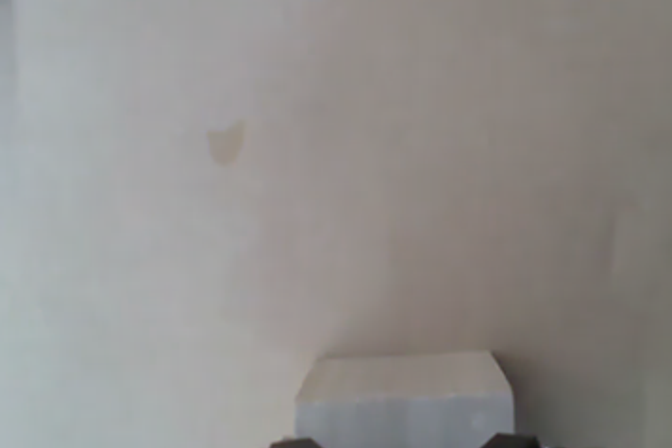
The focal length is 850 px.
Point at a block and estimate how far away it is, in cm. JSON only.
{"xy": [399, 411], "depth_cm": 19.9}
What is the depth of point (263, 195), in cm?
28.7
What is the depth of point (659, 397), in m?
0.295
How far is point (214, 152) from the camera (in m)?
0.286
